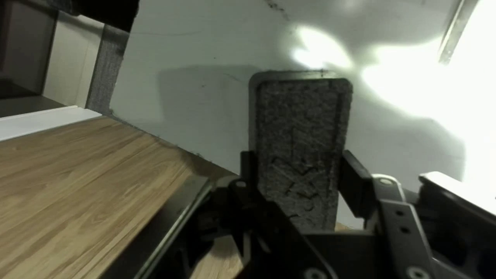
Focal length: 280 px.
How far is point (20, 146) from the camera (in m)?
0.855
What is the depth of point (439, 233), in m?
0.117
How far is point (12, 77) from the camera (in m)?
1.275
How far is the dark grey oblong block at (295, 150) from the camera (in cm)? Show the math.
True span ≈ 4.7 cm
Edge pixels: (255, 150), (342, 151)
Apparent span = sqrt((342 - 255)^2 + (151 - 150)^2) = 87 px
Distance = focal length * true span / apparent span = 280 * 4.7 / 87 = 15.1 cm
